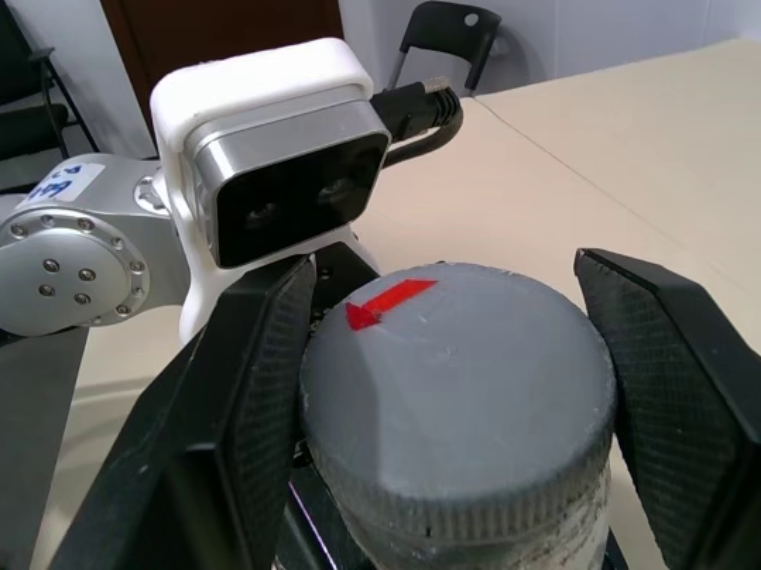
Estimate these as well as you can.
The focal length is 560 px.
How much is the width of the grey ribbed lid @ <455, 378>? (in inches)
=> roughly 1.7 inches
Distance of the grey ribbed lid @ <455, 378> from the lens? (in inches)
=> roughly 3.1 inches
